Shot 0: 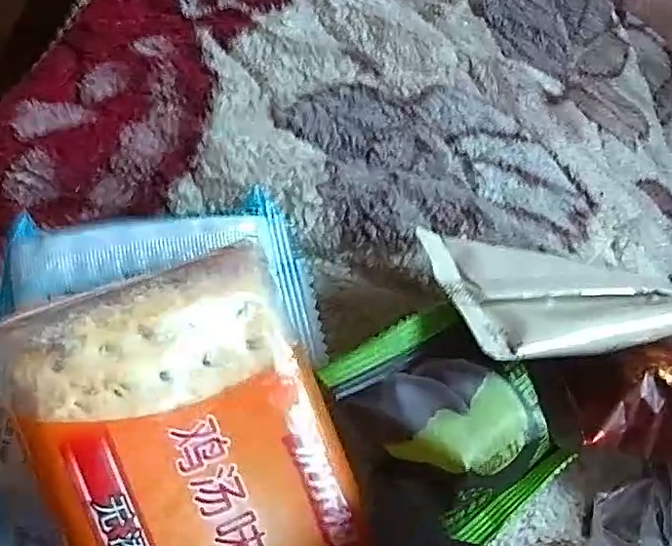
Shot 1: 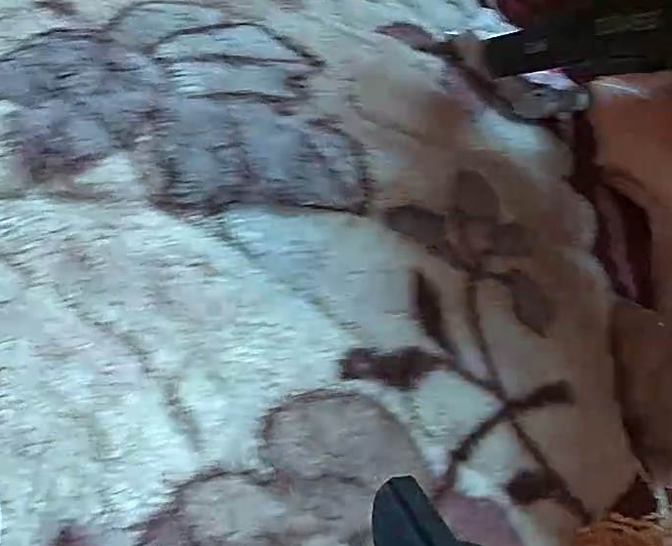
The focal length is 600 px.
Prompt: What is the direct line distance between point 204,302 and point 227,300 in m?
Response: The distance of point 204,302 from point 227,300 is about 0.007 meters.

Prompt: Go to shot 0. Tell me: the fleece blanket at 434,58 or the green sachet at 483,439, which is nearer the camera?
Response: Of the fleece blanket at 434,58 and the green sachet at 483,439, the one in front from the camera's view is the green sachet.

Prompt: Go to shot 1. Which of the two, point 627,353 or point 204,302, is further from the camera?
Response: Of point 627,353 and point 204,302, the one farther from the camera is point 627,353.

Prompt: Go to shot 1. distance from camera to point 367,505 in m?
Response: The camera is separated from point 367,505 by 0.168 meters.

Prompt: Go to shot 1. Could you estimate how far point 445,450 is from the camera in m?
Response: From the lens, point 445,450 is about 0.186 meters away.

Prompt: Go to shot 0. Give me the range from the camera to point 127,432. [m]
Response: From the lens, point 127,432 is about 0.097 meters away.

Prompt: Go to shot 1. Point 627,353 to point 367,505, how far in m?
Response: The segment joining point 627,353 and point 367,505 has a length of 0.144 meters.

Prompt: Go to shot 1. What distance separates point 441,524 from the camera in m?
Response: Point 441,524 has a depth from the camera of 0.097 meters.

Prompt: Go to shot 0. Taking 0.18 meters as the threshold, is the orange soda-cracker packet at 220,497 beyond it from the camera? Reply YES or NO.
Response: NO

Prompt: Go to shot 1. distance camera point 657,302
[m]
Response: Point 657,302 sits 0.272 meters from the camera.

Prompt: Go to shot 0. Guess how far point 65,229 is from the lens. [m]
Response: The scene depth at point 65,229 is 0.128 meters.

